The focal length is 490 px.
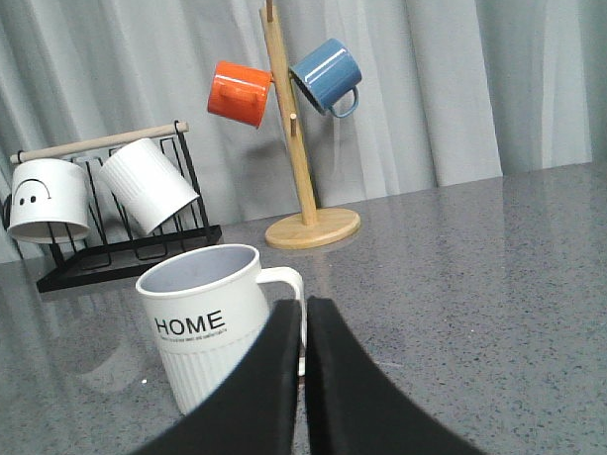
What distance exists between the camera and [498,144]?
746 millimetres

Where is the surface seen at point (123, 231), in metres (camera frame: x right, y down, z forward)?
(-0.296, 0.007, 0.802)

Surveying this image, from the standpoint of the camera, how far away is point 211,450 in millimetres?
58

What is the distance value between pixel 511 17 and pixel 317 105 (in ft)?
0.991

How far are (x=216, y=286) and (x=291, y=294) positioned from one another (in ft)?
0.676

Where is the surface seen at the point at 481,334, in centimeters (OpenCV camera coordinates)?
(13.1, 7.9, 36.4)

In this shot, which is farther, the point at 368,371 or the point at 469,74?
the point at 469,74

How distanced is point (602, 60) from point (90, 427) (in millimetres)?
761

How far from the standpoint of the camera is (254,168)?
30.92 inches

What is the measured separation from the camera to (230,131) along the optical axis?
2.520ft

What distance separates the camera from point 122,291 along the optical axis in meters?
0.584

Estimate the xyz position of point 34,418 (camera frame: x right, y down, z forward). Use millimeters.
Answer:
(-201, 143, 369)

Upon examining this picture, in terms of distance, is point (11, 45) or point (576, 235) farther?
point (11, 45)

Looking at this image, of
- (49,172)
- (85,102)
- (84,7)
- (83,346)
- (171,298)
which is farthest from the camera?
(85,102)

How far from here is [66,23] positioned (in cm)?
73.8

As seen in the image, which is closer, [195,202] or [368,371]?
[368,371]

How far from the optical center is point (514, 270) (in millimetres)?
450

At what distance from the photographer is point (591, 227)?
0.508 metres

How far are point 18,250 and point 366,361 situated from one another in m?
0.900

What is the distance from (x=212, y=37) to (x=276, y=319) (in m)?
0.717

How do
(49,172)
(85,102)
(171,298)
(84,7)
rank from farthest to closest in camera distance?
(85,102)
(84,7)
(49,172)
(171,298)

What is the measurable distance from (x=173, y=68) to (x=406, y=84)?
0.357 meters

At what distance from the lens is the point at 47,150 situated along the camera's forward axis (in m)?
0.657
